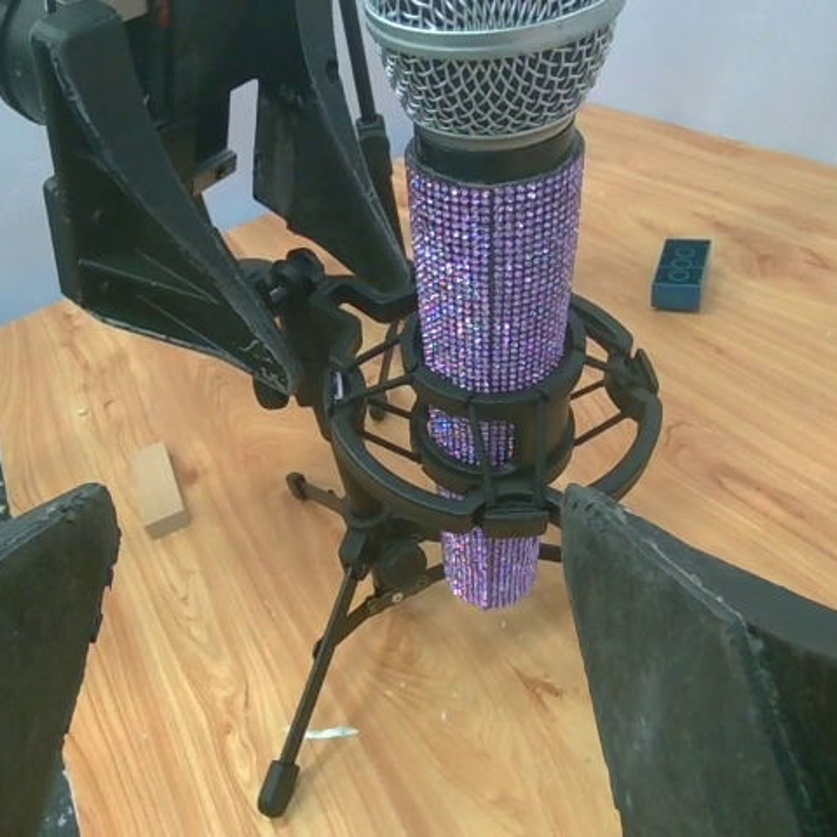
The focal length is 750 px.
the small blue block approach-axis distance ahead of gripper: 32.5 cm
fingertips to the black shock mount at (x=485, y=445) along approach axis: 4.6 cm
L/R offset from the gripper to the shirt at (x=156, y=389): not in view
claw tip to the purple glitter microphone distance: 6.6 cm
